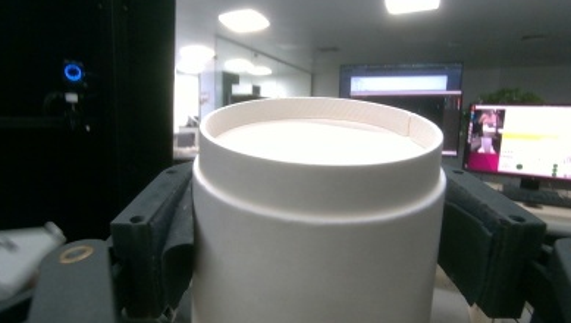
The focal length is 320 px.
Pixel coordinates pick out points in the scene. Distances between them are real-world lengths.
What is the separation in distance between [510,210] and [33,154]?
1.60 meters

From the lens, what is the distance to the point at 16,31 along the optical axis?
3.839 ft

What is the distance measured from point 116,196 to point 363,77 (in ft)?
14.49

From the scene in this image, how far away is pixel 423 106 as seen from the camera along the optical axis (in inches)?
70.54

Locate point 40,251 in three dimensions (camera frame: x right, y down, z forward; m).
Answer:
(-0.137, 0.050, 0.175)

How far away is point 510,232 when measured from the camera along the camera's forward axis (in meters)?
0.07

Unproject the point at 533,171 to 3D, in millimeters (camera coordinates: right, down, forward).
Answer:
(1241, 48, 1603)

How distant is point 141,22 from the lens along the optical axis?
4.631ft

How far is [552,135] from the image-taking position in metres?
1.55

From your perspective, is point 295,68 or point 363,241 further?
point 295,68

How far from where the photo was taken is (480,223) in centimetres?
7.1

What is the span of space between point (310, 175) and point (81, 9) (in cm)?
166.7

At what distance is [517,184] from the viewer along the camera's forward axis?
5.711 feet

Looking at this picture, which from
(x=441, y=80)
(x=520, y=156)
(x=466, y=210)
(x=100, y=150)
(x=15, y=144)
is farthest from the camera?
(x=441, y=80)

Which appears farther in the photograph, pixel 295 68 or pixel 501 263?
pixel 295 68

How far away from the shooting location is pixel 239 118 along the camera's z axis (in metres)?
0.08

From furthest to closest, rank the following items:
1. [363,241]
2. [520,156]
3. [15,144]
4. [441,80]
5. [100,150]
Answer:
[441,80]
[520,156]
[100,150]
[15,144]
[363,241]

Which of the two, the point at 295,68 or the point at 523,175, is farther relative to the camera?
the point at 295,68

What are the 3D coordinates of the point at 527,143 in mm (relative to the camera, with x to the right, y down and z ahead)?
(1208, -92, 1597)

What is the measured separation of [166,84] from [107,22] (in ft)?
1.10

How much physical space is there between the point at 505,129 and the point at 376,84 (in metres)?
3.56

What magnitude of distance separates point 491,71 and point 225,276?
6423mm

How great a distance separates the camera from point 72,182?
1393 mm
